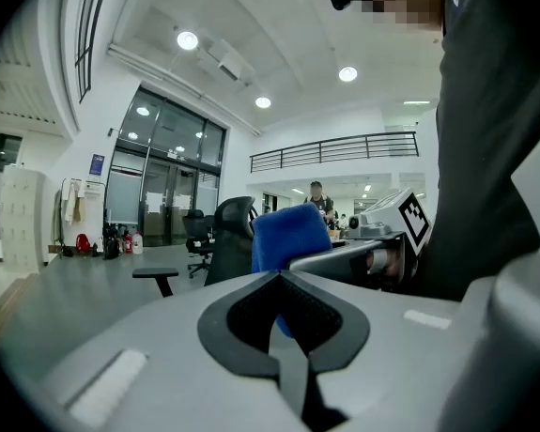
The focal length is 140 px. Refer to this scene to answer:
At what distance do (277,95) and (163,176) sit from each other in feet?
15.455

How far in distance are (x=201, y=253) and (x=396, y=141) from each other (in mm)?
5546

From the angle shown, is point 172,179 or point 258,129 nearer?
point 172,179

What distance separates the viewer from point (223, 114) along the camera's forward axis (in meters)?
4.321

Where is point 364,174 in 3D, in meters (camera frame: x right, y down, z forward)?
(2.712, -1.161, 3.453)

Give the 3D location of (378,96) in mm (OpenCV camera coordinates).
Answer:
(3588, -3892, 2947)

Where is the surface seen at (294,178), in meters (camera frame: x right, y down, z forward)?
(0.829, -1.261, 4.650)

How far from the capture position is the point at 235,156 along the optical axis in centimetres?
521.5

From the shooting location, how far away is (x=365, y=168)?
344.2cm

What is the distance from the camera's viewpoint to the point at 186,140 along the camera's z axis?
388.1cm

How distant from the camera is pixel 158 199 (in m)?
3.380

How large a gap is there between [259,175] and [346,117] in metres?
3.815

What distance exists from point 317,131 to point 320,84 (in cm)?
165.9

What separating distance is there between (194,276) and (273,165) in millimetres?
4478

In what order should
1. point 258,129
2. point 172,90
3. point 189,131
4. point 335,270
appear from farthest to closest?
point 258,129
point 189,131
point 172,90
point 335,270

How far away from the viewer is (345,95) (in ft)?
11.388

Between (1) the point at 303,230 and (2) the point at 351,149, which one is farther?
(2) the point at 351,149

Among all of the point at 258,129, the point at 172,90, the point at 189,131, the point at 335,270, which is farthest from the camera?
the point at 258,129

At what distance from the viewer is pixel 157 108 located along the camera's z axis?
283.2cm

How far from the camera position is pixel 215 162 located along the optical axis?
496.4 centimetres

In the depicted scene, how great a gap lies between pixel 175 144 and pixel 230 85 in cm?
274.4

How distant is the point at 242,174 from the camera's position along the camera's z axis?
561.8 centimetres

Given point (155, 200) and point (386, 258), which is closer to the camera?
point (386, 258)
